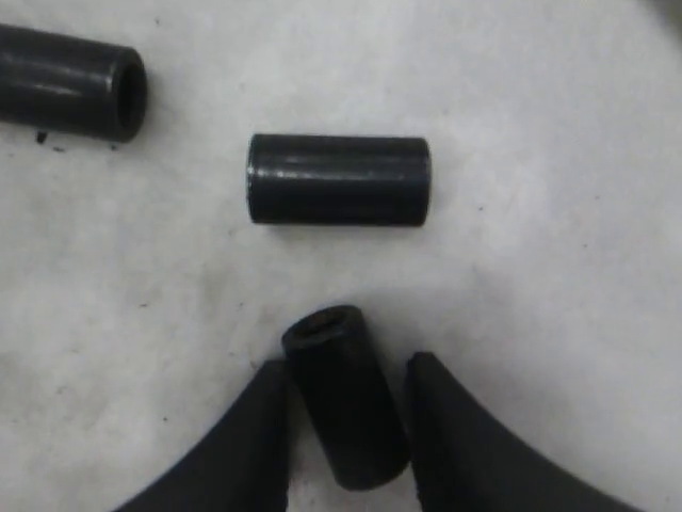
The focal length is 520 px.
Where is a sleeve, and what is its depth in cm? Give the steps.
Pixel: (346, 428)
Edge pixels: (313, 314), (381, 484)
Span in pixels = sqrt((381 - 313)^2 + (484 - 314)^2) = 183 px
Actual span ≈ 3.6 cm
Distance = focal length * actual span / span in pixels = 520 * 3.6 / 183 = 10.2 cm
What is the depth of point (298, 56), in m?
0.10
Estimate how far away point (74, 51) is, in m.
0.09
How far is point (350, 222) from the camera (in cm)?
9.9
